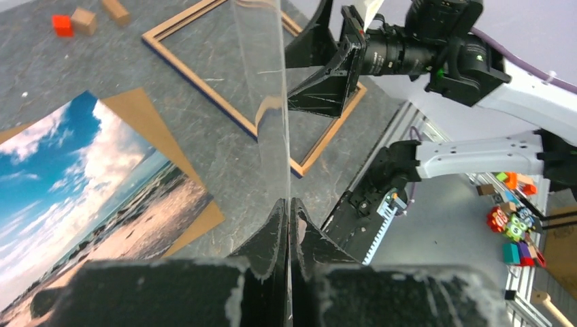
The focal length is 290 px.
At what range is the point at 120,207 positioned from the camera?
482 mm

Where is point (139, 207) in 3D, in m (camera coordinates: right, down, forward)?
(-0.259, 0.073, 0.493)

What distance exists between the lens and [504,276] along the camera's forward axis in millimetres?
778

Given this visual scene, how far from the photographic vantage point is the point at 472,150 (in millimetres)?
529

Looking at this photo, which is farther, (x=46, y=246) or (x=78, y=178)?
(x=78, y=178)

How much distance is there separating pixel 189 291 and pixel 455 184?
92.2 cm

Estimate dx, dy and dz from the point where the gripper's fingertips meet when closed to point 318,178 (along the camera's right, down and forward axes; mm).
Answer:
(57, 14, 508)

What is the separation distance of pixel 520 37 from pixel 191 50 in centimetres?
70.6

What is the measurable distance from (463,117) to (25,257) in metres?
0.982

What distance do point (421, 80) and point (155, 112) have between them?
68.0 cm

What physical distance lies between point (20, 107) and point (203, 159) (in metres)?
0.299

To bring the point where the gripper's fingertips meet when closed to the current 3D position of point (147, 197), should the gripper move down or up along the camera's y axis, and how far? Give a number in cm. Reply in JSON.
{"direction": "down", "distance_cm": 3.8}

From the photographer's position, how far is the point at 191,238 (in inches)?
20.04

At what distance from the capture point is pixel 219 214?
542 millimetres

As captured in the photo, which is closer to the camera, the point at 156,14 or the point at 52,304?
the point at 52,304

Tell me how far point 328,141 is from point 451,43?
0.366 m

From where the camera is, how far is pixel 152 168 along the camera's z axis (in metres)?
0.522

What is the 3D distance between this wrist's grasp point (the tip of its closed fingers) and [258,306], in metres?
0.101

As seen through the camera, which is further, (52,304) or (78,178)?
(78,178)

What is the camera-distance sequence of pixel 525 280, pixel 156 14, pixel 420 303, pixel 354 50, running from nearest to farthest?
pixel 420 303
pixel 354 50
pixel 156 14
pixel 525 280

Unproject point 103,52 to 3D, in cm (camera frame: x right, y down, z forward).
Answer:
(-36.5, -21.5, 56.2)

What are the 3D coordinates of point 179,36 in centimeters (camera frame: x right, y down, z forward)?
(-24.9, -28.0, 64.0)

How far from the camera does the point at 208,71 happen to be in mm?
639

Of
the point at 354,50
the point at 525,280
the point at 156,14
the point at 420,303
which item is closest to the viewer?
the point at 420,303

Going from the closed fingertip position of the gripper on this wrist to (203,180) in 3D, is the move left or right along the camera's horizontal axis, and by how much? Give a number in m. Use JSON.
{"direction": "left", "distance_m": 0.167}

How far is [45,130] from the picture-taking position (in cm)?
47.7

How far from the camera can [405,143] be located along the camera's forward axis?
613 mm
